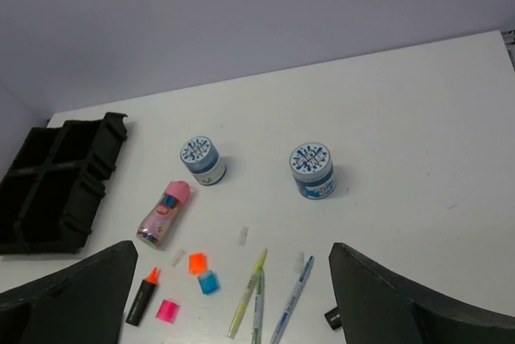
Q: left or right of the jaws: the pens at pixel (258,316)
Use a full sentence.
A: To line up with the pens at pixel (258,316), the gripper must shift right.
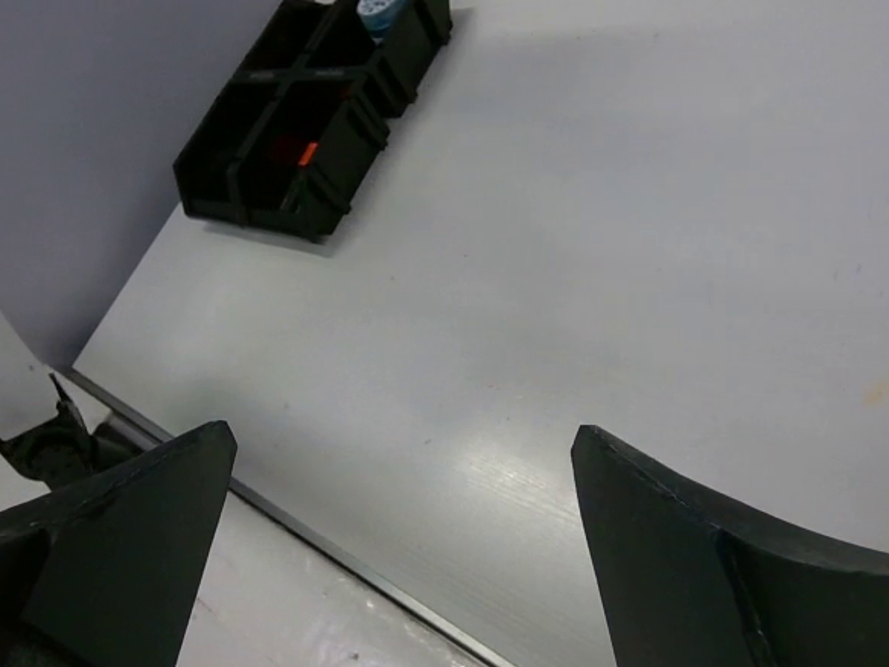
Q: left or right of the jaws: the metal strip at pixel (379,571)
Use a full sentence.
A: To line up with the metal strip at pixel (379,571), the gripper must shift left.
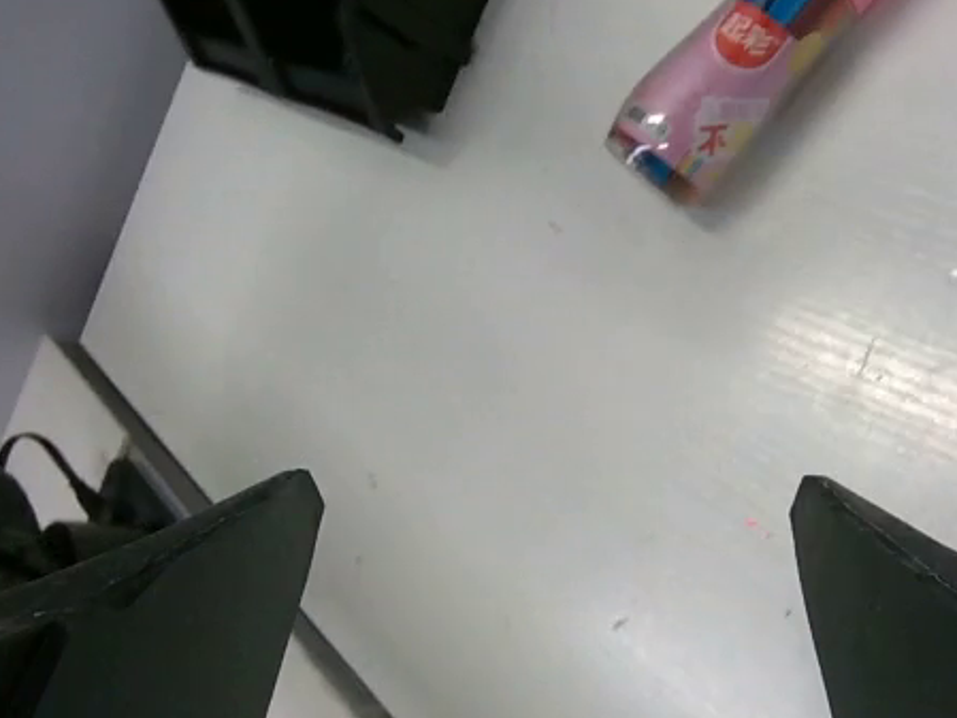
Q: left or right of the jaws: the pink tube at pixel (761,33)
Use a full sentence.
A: To line up with the pink tube at pixel (761,33), the gripper must shift right.
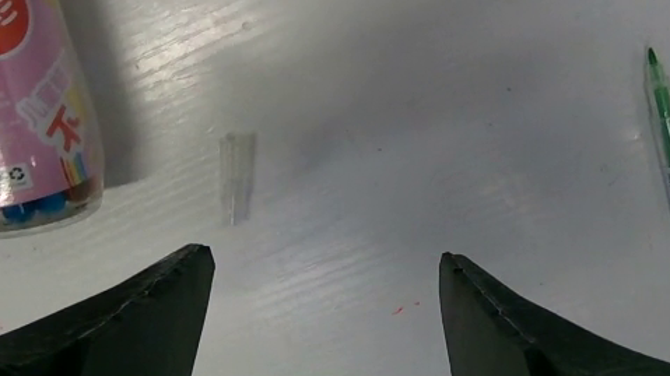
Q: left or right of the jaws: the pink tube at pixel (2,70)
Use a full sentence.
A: To line up with the pink tube at pixel (2,70), the gripper must shift left.
